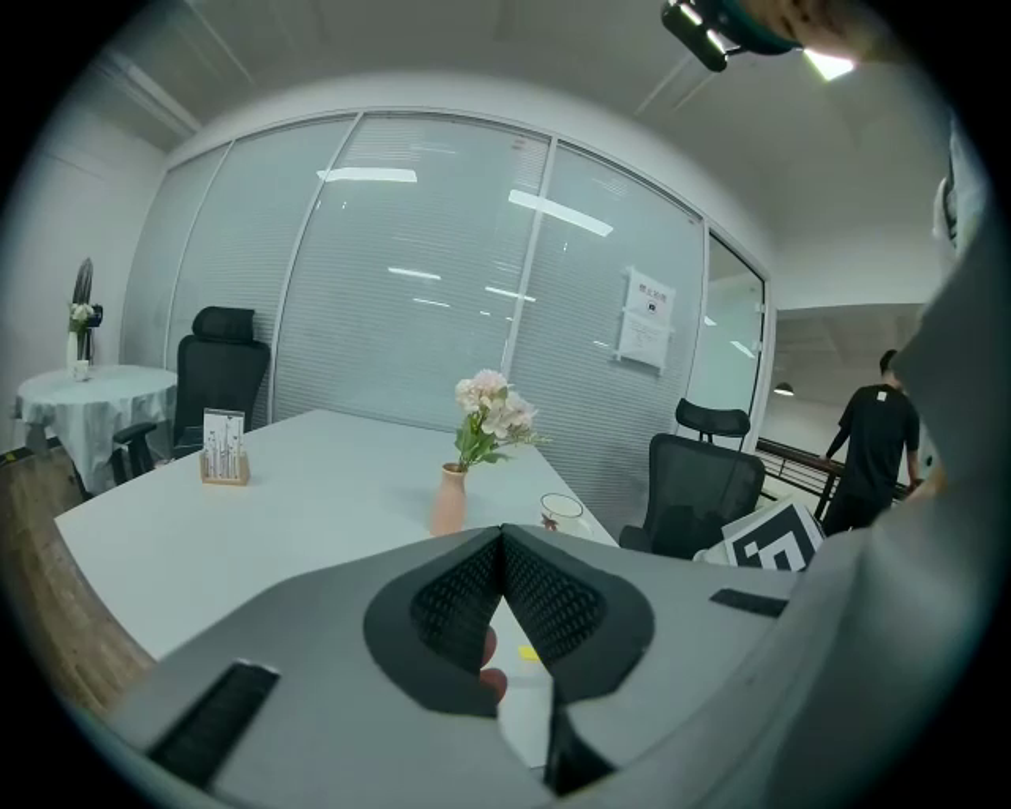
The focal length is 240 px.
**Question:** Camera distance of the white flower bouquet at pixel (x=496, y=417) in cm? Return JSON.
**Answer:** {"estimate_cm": 35.3}

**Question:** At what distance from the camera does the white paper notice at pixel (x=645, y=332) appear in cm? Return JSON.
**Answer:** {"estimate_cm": 115.5}

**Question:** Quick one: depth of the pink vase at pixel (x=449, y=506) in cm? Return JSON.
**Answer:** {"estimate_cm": 38.6}

